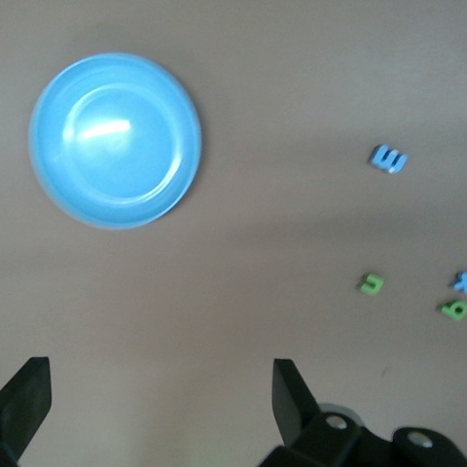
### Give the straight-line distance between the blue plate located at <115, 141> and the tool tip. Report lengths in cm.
Approx. 35 cm

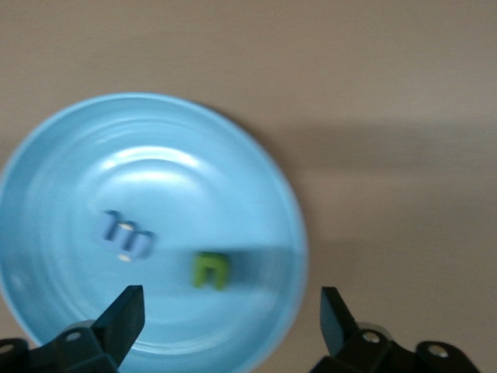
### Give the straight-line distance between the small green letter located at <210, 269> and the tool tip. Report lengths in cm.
Approx. 5 cm

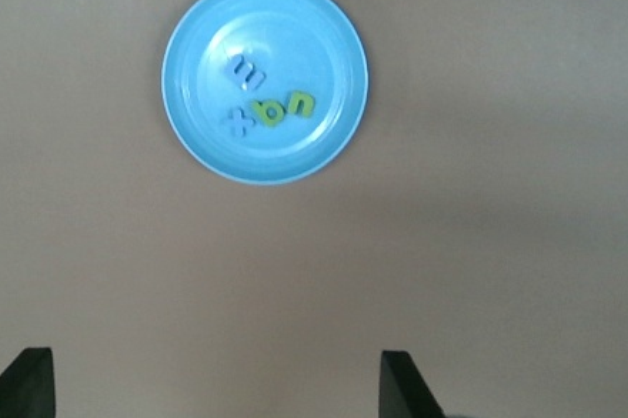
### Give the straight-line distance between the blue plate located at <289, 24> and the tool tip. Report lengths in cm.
Approx. 43 cm

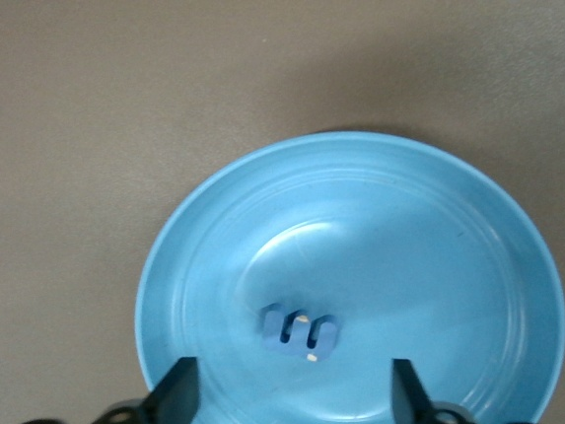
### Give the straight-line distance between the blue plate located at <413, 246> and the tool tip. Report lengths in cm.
Approx. 8 cm

